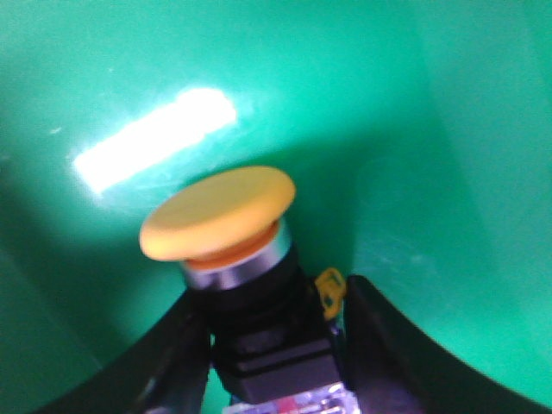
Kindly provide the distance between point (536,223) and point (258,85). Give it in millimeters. ~93 millimeters
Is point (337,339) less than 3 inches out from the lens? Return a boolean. false
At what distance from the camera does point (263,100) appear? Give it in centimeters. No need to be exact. Roughly 12 centimeters from the viewpoint.
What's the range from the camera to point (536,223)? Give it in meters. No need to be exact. Roughly 0.13 meters from the viewpoint.
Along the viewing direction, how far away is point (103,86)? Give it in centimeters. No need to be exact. 12 centimeters.
